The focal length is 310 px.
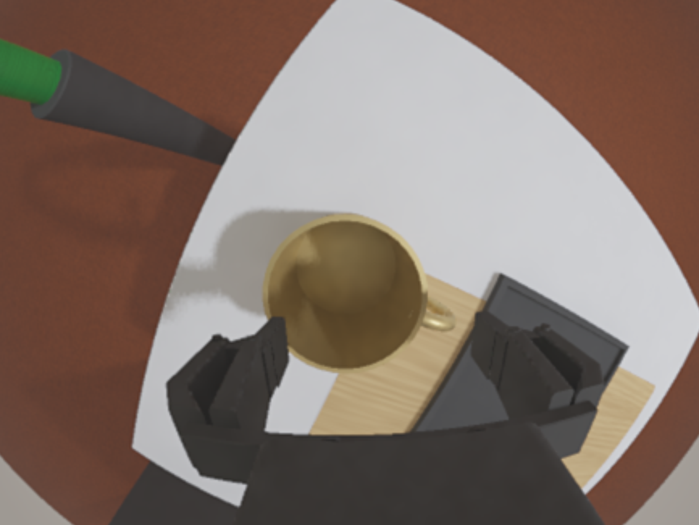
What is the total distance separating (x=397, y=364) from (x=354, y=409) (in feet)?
0.215

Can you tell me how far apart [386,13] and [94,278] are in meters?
1.509

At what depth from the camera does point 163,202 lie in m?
1.025

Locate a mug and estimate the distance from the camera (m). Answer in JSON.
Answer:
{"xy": [349, 294], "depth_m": 0.255}

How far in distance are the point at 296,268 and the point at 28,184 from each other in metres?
1.915

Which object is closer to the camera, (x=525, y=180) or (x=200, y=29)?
(x=525, y=180)

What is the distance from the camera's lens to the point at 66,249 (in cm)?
104.8

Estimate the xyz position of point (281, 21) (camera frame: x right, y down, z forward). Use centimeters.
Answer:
(-26.5, -92.1, 90.8)

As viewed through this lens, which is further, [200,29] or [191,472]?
[200,29]

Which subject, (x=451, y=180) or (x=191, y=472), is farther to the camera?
(x=191, y=472)

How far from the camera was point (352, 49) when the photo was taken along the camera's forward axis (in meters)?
0.223

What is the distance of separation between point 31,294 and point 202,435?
207.7 cm

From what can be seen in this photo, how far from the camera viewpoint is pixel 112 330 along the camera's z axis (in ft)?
3.666

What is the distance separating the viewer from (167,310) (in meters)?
0.262

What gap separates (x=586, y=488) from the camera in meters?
0.330

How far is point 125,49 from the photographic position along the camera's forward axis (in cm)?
89.3

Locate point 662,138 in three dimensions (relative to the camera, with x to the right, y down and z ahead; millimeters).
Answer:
(1716, -715, 958)

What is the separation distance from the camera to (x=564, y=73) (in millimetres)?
931
